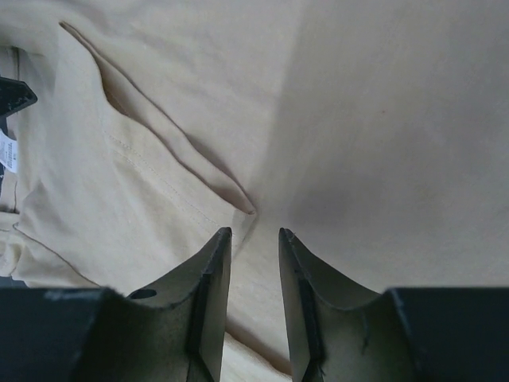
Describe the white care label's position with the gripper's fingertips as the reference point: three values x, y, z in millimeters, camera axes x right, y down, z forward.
-214, -62, 117
